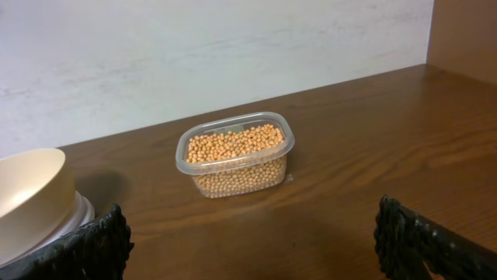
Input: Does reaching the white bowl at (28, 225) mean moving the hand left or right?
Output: Left.
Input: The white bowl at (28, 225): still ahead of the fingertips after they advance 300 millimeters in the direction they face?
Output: No.
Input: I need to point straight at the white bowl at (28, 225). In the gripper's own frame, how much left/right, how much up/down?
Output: 228 millimeters left, 119 millimeters down.
